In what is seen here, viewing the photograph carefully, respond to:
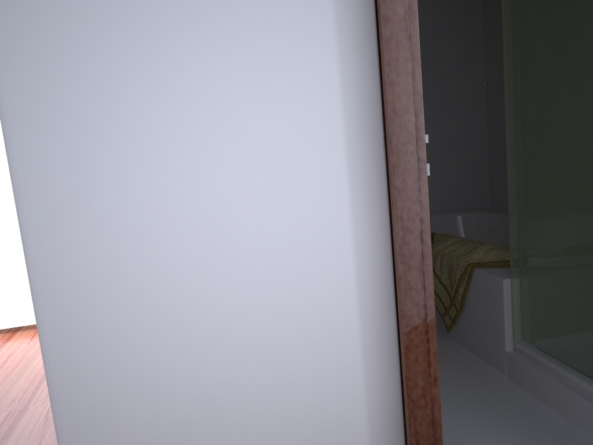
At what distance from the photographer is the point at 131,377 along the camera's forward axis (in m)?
1.05

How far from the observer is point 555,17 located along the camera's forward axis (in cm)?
180

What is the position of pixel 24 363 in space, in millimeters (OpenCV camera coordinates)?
(-1584, 818, 2991)

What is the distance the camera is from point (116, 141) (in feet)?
3.25

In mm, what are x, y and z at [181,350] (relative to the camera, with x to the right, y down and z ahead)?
(-239, 266, 1066)

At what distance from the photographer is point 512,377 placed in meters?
2.23

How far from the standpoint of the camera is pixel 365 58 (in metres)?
1.07

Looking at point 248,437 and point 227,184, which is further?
point 248,437

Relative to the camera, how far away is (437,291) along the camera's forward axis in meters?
2.73

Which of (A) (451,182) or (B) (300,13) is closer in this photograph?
(B) (300,13)

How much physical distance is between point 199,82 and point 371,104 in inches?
14.1

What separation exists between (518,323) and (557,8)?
49.5 inches

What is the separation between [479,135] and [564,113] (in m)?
2.28

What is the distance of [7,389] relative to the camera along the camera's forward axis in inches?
104

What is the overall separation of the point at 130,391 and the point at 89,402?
8 cm

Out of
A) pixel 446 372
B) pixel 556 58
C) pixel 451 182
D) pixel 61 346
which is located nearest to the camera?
pixel 61 346

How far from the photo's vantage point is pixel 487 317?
2361 mm

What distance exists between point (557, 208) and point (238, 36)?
56.7 inches

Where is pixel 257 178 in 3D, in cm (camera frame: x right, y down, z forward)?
(-8, -9, 105)

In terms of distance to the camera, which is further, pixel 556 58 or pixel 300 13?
pixel 556 58

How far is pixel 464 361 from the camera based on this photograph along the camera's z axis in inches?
97.6

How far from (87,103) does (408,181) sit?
65 cm

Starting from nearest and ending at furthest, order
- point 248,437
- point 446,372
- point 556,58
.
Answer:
point 248,437
point 556,58
point 446,372
